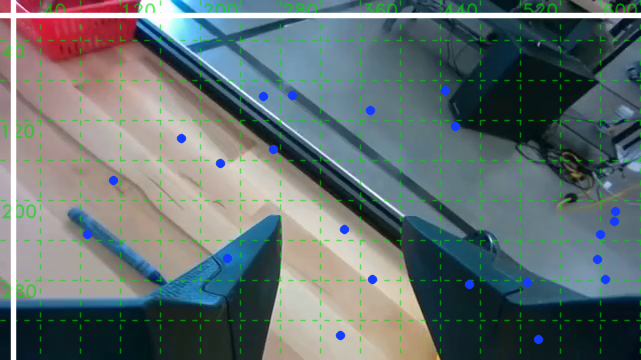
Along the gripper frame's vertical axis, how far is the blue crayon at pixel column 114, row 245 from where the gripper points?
down by 72 mm
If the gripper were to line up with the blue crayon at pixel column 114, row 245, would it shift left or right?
left
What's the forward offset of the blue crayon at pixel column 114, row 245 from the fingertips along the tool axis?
108 mm
